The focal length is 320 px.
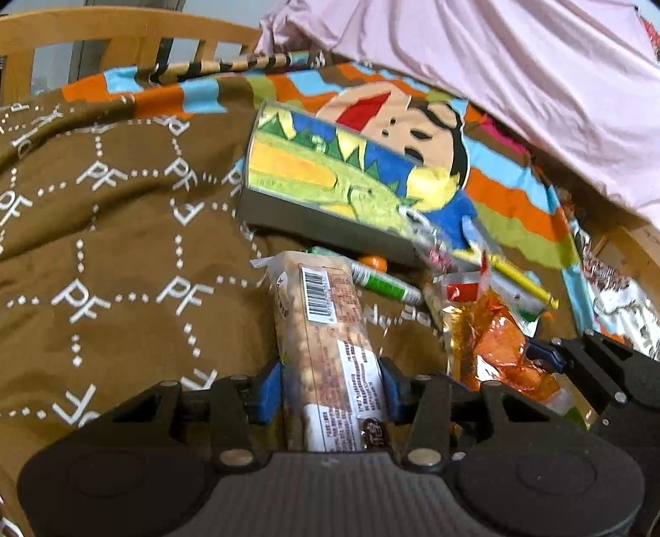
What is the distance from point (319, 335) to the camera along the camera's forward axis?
137mm

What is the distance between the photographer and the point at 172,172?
238mm

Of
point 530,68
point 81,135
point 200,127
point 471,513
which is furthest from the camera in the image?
point 530,68

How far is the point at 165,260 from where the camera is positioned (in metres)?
0.21

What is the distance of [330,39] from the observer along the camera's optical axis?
0.75 meters

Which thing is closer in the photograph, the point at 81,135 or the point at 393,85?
the point at 81,135

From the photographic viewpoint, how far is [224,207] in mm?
257

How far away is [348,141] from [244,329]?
38.3cm

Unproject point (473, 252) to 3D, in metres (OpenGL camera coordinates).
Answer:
(0.210, 0.026, -0.440)

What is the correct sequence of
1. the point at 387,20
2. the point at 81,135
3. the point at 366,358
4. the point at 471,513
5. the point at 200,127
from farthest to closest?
the point at 387,20 → the point at 200,127 → the point at 81,135 → the point at 366,358 → the point at 471,513

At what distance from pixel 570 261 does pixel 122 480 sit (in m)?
0.67

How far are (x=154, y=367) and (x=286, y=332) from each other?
82 millimetres

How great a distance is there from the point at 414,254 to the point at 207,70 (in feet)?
1.53

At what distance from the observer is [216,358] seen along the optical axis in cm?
18.1

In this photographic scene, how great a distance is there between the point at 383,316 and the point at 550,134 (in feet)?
2.40

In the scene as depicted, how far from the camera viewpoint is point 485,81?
0.67m

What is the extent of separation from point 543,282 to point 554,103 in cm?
51.1

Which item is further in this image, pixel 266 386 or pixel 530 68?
pixel 530 68

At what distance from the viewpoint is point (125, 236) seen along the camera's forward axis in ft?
0.64

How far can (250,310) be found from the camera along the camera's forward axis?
0.21 meters

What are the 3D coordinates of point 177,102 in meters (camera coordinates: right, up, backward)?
(-0.176, 0.195, -0.307)

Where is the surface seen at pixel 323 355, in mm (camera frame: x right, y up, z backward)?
(-3, -36, -130)

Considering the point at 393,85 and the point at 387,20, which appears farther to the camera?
the point at 387,20
